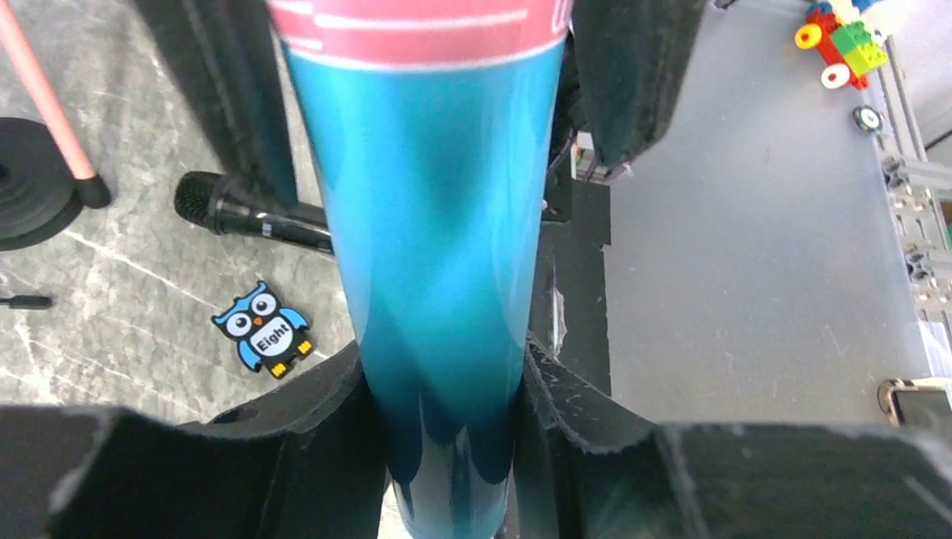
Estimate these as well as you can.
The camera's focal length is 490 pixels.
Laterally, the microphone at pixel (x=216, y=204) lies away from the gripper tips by 0.192 m to the left.
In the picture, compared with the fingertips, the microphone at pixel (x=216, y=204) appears higher.
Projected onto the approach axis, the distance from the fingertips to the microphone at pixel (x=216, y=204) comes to 0.189 m.
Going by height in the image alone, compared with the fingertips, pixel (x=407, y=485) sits lower.
